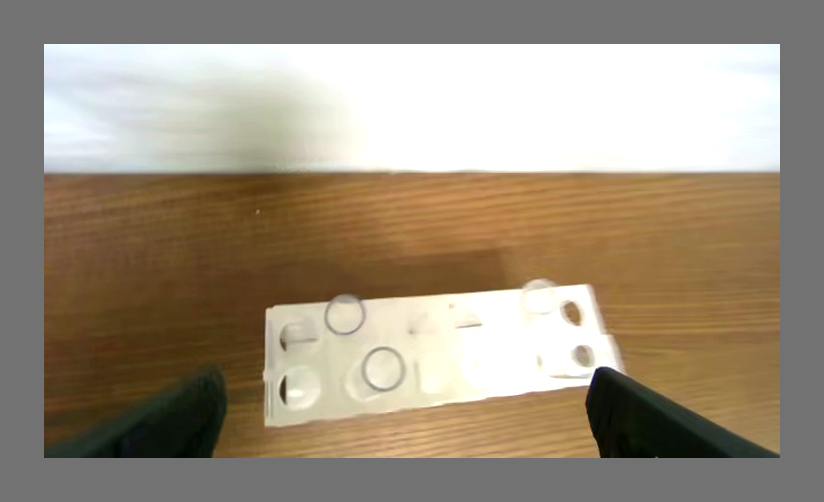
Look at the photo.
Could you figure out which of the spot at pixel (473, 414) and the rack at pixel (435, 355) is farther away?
the spot at pixel (473, 414)
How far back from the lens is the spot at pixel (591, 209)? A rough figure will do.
0.36 m
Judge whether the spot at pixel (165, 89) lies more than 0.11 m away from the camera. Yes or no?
yes
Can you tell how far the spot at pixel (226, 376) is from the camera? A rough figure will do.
0.25 m
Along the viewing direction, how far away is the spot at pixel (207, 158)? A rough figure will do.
0.29 m
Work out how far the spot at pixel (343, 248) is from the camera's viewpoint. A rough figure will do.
0.30 m
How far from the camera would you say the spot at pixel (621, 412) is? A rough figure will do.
0.08 m
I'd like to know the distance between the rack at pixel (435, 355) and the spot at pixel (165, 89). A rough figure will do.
0.23 m
